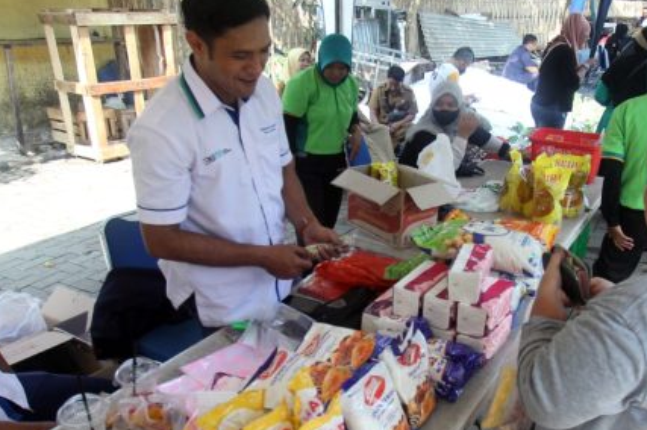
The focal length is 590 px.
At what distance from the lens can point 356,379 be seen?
125cm

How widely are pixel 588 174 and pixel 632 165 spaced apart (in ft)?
1.36

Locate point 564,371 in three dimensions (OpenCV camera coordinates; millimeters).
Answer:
(473, 307, 1114)

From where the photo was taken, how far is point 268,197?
2.14 m

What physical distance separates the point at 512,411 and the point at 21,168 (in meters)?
8.08

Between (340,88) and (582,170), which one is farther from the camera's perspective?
(340,88)

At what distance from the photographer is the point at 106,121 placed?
8.67 meters

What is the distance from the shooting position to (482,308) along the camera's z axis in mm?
1622

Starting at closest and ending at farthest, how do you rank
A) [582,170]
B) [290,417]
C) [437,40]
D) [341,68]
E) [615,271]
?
1. [290,417]
2. [582,170]
3. [615,271]
4. [341,68]
5. [437,40]

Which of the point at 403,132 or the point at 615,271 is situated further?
the point at 403,132

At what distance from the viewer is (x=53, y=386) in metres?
2.25

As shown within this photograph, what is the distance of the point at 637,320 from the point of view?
1.07 meters

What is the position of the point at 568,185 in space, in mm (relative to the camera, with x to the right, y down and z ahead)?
(1208, -140, 2892)

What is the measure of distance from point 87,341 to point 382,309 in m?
1.94

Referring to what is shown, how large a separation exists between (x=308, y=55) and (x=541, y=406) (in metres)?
6.10

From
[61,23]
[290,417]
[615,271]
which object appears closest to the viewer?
[290,417]

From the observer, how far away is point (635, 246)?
346 centimetres

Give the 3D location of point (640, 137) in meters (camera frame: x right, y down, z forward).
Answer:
(1.72, -0.42, 3.21)

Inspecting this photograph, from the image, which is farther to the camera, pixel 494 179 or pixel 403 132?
pixel 403 132

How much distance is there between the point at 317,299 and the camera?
6.59ft

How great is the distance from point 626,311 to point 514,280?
2.70 ft

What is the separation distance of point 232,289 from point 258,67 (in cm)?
72

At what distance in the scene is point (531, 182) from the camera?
284 cm
